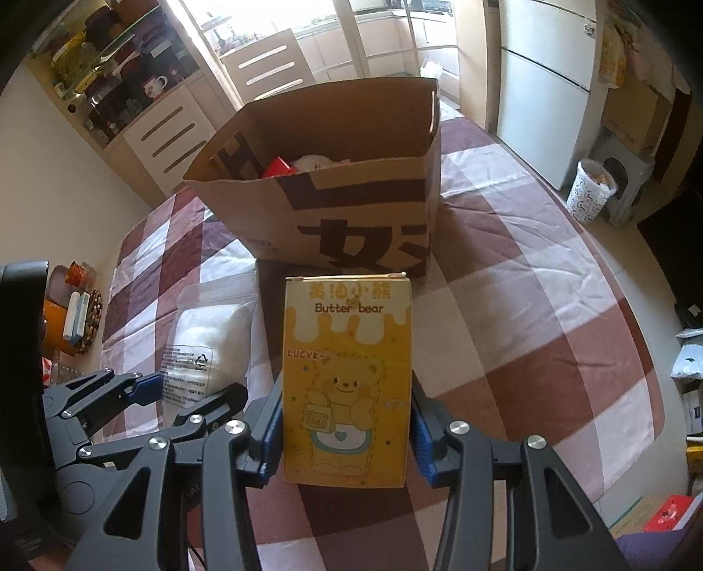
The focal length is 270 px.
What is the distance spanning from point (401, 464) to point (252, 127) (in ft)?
1.191

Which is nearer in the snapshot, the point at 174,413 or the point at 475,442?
the point at 475,442

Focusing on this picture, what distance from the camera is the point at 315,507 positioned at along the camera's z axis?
0.216m

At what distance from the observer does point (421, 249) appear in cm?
22.4

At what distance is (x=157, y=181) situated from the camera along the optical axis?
0.930 metres

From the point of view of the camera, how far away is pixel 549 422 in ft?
0.626

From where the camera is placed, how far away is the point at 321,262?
1.002ft

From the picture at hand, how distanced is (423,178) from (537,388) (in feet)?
0.732

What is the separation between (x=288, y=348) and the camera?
0.312 ft

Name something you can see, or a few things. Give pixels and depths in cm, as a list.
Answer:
- yellow bear carton (347, 378): 9.1 cm
- open cardboard box (352, 220): 20.2 cm

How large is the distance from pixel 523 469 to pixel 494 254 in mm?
268

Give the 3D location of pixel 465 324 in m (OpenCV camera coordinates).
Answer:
(0.122, 0.021, 0.254)

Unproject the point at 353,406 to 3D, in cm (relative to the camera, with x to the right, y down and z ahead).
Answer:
(0.3, 3.6, 8.9)

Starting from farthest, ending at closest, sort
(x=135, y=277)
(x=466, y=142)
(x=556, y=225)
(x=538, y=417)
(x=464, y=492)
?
(x=135, y=277) > (x=466, y=142) > (x=556, y=225) > (x=538, y=417) > (x=464, y=492)

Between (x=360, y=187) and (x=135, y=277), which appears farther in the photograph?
(x=135, y=277)

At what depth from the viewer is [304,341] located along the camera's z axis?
9.5 centimetres

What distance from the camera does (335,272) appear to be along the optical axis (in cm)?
31.6

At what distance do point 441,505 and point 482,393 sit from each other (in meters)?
0.116
